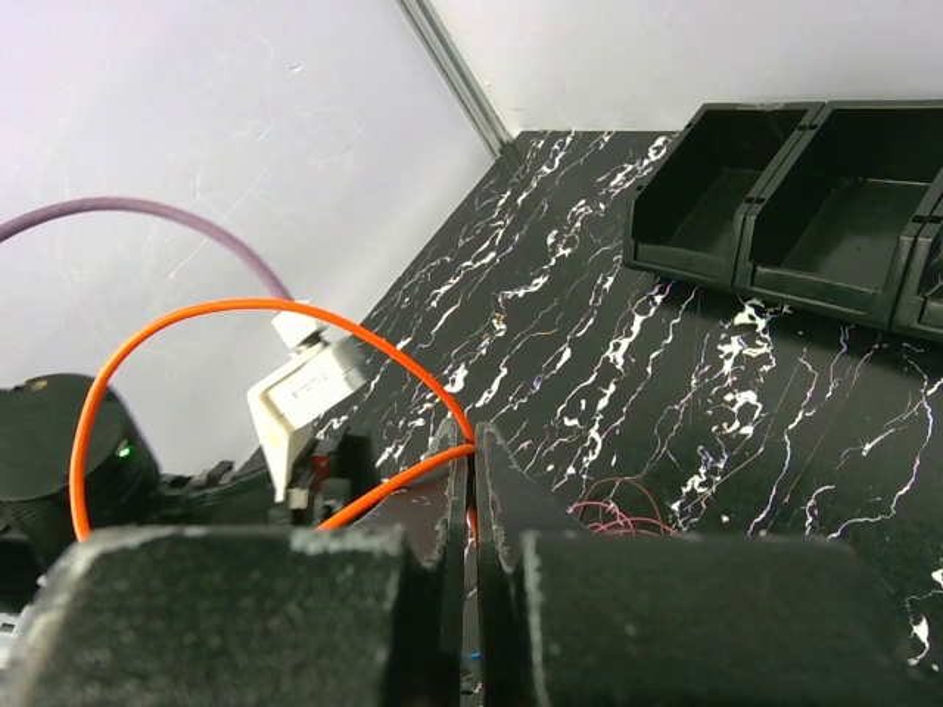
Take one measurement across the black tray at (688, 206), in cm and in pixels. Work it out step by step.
Actual size ≈ 18.1 cm
Edges: (664, 273), (749, 105)
Apparent size = √((749 − 664)² + (273 − 105)²) = 188 px
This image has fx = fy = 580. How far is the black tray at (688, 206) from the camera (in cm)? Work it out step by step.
Distance from the camera = focal length × actual size ÷ apparent size = 580 × 18.1 ÷ 188 = 55.8 cm
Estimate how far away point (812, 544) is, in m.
0.034
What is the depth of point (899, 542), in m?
0.357
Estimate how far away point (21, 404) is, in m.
0.219
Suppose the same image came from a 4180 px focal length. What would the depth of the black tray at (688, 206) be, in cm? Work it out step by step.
Distance from the camera = focal length × actual size ÷ apparent size = 4180 × 18.1 ÷ 188 = 402.4 cm
